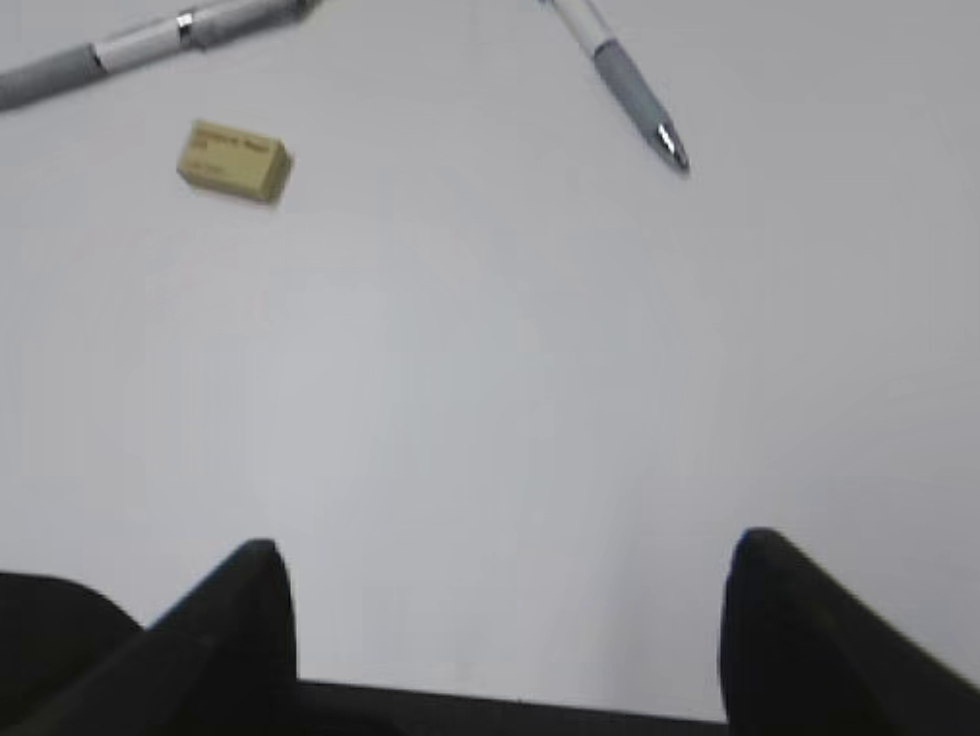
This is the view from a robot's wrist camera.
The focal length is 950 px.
how far the eraser near [227, 159] from the grey pen near [119, 59]
No need to be exact. Spell it out.
Answer:
Six centimetres.
How far does the grey pen near [119, 59] lie from the point of view of this shot? No need to be exact. Spell it out.
Answer:
Thirty-five centimetres.
Can the hand, opened 4 centimetres, get around the eraser near [227, 159]?
Answer:
Yes.
For this image, determine the depth of the eraser near [227, 159]. No need to be exact. Spell it out.
Answer:
Thirty-three centimetres.
